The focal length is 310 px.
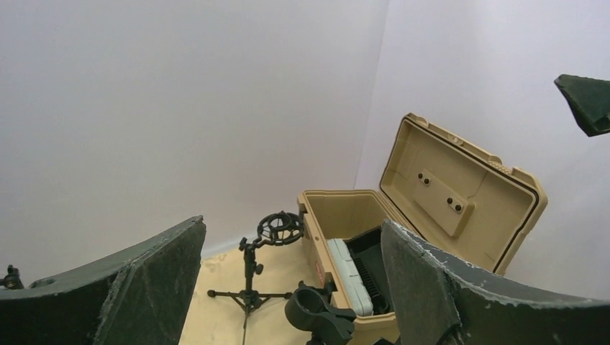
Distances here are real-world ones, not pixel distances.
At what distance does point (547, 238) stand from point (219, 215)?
0.834 metres

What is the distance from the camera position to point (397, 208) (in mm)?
827

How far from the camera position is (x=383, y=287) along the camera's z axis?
0.727 m

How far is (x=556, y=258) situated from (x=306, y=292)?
66.9 cm

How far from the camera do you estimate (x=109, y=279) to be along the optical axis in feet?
0.249

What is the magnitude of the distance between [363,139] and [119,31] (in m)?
0.797

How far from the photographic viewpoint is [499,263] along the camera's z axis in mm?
544

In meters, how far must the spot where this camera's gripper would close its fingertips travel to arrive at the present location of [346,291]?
0.448

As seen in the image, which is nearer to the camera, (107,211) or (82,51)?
(82,51)

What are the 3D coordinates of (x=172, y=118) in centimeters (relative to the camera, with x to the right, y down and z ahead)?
(-30.0, -12.3, 67.2)

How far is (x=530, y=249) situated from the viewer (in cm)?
77.6

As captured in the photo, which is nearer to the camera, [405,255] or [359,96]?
[405,255]

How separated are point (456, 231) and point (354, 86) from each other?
552 mm

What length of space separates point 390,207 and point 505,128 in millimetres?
347

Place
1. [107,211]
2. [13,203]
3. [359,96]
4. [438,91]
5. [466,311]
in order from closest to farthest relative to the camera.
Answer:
[466,311]
[13,203]
[107,211]
[438,91]
[359,96]

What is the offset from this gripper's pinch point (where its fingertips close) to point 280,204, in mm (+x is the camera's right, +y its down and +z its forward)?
(-86, 69, 836)

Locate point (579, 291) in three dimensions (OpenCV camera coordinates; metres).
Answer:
(0.628, 0.271, 0.712)

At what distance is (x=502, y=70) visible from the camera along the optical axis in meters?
0.743

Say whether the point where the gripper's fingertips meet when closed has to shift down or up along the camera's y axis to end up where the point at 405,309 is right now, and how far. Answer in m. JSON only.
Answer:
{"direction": "down", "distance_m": 0.024}

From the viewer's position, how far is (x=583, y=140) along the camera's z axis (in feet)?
2.145

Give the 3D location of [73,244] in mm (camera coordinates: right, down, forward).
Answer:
(-499, 145, 645)

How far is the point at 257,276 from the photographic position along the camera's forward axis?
798 mm

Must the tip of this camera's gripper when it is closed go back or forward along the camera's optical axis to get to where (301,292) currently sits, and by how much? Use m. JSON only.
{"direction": "forward", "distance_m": 0.287}

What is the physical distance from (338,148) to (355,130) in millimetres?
90

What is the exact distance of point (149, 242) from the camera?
0.107 meters

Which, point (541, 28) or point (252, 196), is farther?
point (252, 196)

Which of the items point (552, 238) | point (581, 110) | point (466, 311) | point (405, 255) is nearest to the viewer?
point (466, 311)
